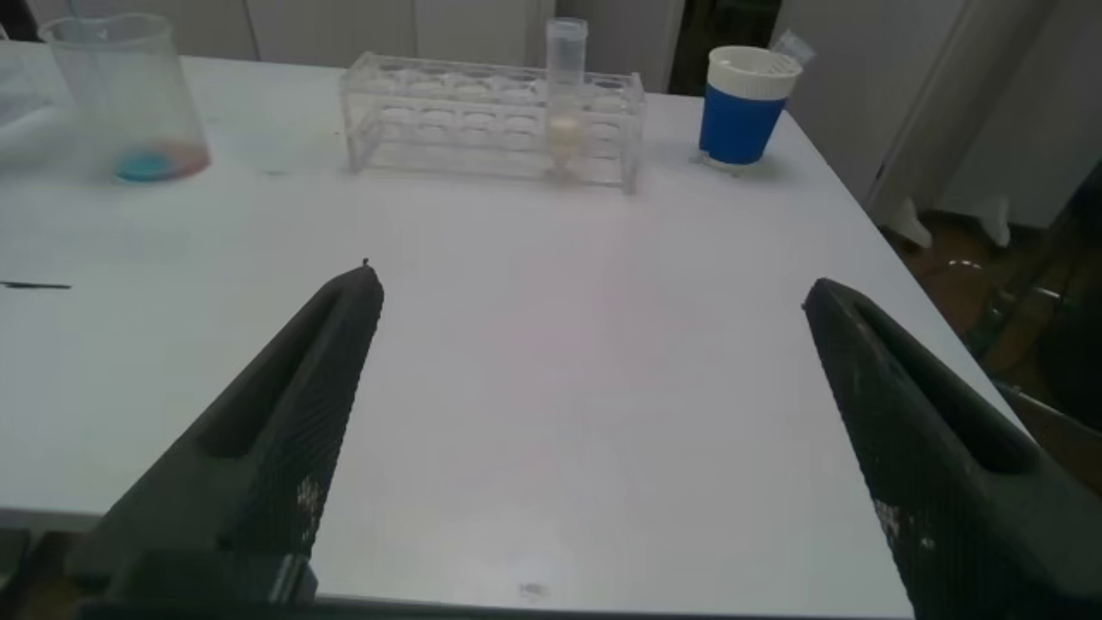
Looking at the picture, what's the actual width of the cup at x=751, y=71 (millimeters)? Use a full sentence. To grasp the cup at x=751, y=71, the gripper must open about 62 mm.
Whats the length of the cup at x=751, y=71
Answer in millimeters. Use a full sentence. Tip to tip, the cup at x=751, y=71 measures about 99 mm.
